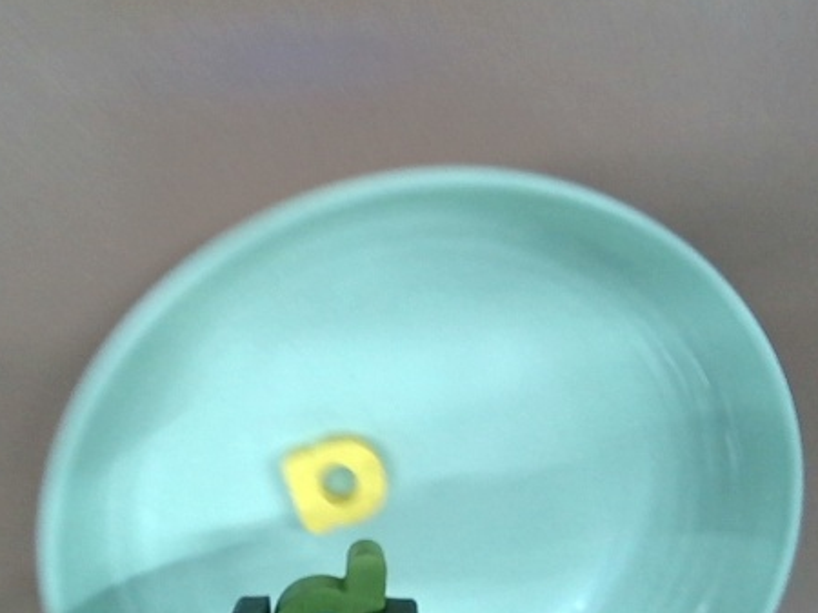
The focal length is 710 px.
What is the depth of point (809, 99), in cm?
18.4
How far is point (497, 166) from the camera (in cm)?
17.9
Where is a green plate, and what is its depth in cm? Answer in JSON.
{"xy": [564, 391], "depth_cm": 19.4}
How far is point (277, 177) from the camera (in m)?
0.173
